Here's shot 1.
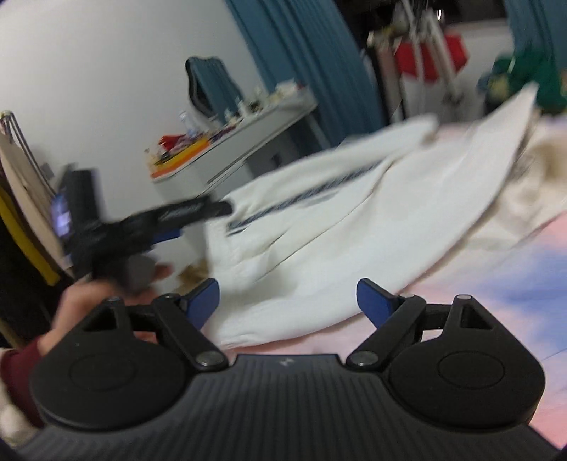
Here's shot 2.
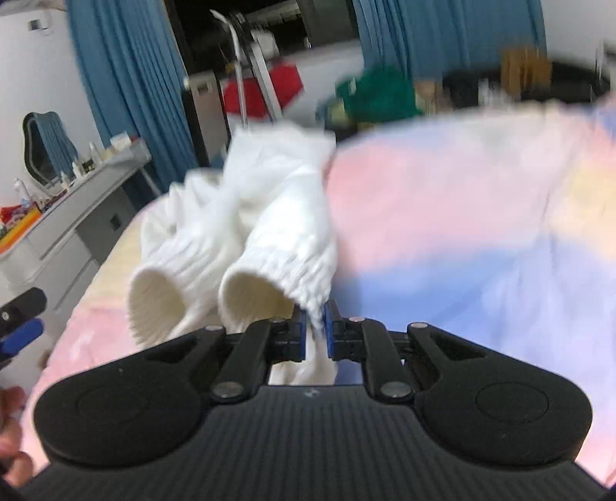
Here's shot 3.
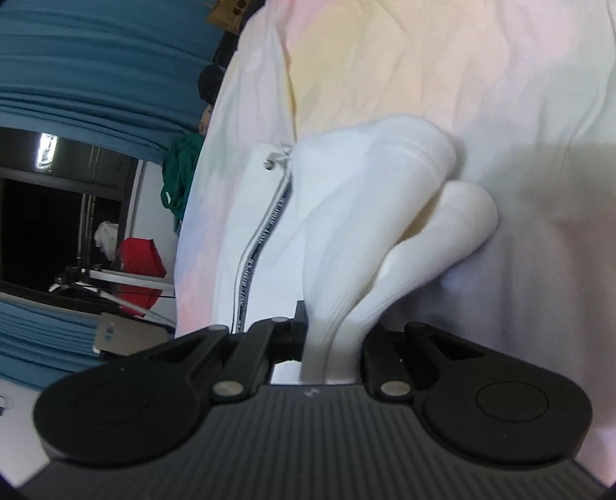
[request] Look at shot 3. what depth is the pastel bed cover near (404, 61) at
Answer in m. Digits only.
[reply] 0.16
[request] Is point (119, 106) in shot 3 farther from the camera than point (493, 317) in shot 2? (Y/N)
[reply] Y
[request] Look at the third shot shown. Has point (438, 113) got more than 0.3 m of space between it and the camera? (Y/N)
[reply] N
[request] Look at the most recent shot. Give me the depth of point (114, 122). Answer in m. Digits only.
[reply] 1.16
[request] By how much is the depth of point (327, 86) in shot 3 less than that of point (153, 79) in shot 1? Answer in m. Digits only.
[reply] 1.18
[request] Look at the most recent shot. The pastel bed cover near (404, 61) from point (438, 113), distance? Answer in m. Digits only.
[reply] 0.06
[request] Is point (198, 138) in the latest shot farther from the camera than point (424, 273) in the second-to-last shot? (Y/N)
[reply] Y
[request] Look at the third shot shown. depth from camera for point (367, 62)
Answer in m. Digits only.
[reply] 0.19
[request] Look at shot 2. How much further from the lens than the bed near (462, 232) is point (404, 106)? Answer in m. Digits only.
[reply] 0.81
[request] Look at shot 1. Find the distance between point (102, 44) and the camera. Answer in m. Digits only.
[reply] 1.09
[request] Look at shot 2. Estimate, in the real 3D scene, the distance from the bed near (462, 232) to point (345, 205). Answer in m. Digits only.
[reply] 0.19
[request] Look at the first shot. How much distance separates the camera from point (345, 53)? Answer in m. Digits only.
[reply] 1.53
